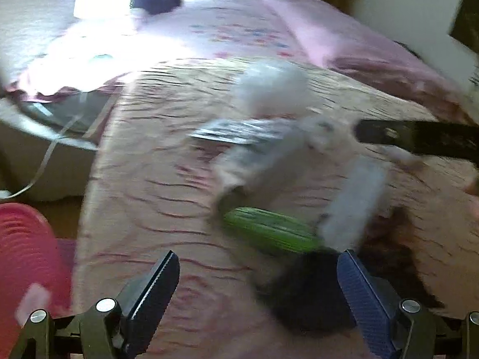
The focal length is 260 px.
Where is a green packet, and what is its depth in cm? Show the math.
Position in the image: (271, 229)
Edge pixels: (224, 222), (321, 243)
Span in pixels = √((321 - 224)² + (243 - 222)²) = 99 px
Actual span ≈ 6.5 cm
Distance = focal length × actual span / span in pixels = 260 × 6.5 / 99 = 17.1 cm
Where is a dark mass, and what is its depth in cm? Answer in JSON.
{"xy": [310, 300], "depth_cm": 16.7}
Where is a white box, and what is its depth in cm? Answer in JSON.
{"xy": [354, 200], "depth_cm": 20.7}
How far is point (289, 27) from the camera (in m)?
1.083
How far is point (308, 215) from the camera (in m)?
0.217
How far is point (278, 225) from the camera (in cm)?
16.0
